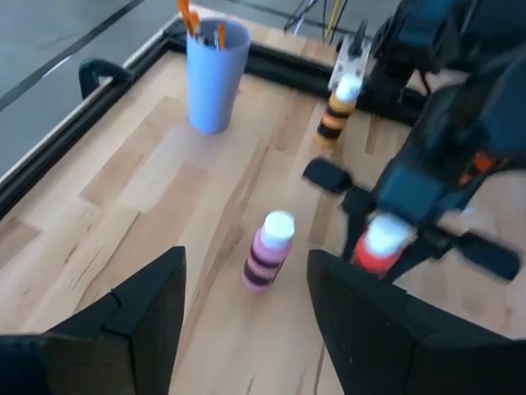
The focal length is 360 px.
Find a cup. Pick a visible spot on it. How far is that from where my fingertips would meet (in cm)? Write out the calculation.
Where the fingertips would meet: at (248, 262), depth ≈ 11.0 cm
Cup: at (216, 65), depth ≈ 40.5 cm
Ahead = object depth - fingertip depth = 40.5 - 11.0 = 29.5 cm
Right of the fingertips ≈ -0.9 cm
Down from the fingertips ≈ -17.4 cm
Total distance = √(ahead² + right² + down²) = √(29.5² + (-0.9)² + (-17.4)²) = 34.3 cm
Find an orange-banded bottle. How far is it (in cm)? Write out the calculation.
Location: (345, 94)
Edge pixels: (320, 145), (355, 75)
Size in pixels = √((355 - 320)² + (145 - 75)²) = 78 px
True size ≈ 10.3 cm
Depth = focal length × true size / size in pixels = 360 × 10.3 / 78 = 47.5 cm
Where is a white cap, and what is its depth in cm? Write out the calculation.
Location: (279, 224)
Edge pixels: (277, 211), (277, 248)
Size in pixels = 248 - 211 = 37 px
True size ≈ 3.1 cm
Depth = focal length × true size / size in pixels = 360 × 3.1 / 37 = 30.2 cm
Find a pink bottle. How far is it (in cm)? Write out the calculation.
Location: (272, 245)
Edge pixels: (253, 245), (287, 257)
Size in pixels = √((287 - 253)² + (257 - 245)²) = 36 px
True size ≈ 3.1 cm
Depth = focal length × true size / size in pixels = 360 × 3.1 / 36 = 31.0 cm
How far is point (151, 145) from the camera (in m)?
0.472
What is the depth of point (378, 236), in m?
0.274
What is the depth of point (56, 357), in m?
0.037
